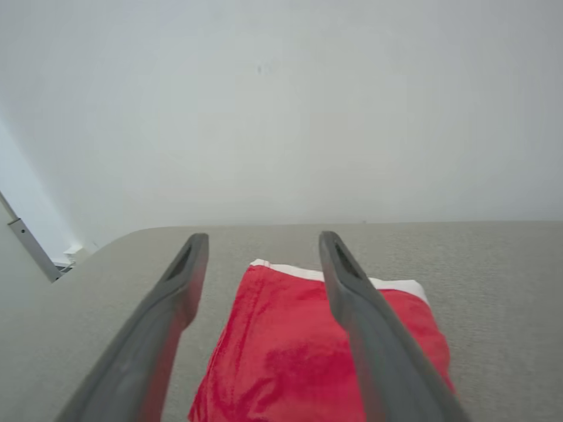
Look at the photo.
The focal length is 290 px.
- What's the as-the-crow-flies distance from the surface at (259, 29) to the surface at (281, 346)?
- Roughly 536 mm.
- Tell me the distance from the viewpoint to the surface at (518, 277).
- Roughly 255 mm.
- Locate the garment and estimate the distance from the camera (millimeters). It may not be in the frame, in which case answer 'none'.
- (297, 346), 186 mm
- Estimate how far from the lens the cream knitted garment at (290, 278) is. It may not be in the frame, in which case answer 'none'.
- none
